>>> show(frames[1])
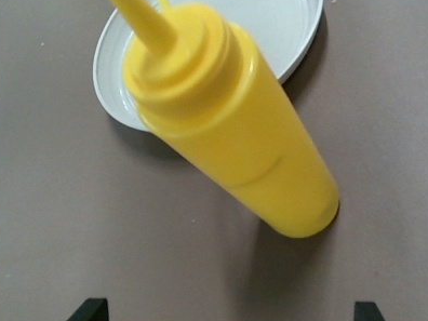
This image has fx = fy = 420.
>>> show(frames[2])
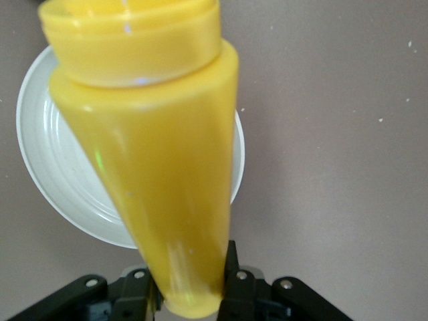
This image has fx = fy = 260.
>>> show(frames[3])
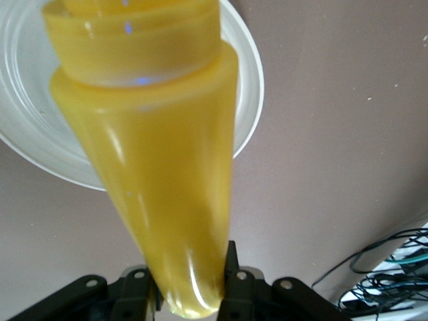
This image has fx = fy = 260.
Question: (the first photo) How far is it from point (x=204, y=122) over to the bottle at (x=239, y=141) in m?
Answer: 0.017 meters

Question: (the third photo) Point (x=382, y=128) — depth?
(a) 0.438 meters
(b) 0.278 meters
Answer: (b)

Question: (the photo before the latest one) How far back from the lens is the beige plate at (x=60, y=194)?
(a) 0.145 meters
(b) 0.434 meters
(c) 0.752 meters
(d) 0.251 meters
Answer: (d)

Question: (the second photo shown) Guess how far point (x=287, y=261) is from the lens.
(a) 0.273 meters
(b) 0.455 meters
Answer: (a)

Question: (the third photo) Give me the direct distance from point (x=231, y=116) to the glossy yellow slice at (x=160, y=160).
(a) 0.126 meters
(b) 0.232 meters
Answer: (a)

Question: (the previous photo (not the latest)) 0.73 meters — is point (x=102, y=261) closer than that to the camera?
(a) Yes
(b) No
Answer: (a)

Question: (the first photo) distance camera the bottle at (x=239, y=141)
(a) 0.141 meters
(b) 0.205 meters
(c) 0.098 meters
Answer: (a)

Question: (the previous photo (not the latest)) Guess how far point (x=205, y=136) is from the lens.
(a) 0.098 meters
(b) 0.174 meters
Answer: (a)

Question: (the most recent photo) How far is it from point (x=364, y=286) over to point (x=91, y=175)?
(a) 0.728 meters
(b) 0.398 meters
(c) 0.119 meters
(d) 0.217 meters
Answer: (a)

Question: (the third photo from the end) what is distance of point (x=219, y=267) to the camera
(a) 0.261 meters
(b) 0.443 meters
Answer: (a)

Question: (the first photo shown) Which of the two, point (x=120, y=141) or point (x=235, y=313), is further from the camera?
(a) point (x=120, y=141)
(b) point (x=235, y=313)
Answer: (a)

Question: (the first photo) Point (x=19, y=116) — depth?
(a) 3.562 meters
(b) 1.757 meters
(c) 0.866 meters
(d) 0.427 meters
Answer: (d)

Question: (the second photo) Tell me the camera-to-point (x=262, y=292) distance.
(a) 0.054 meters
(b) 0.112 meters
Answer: (b)

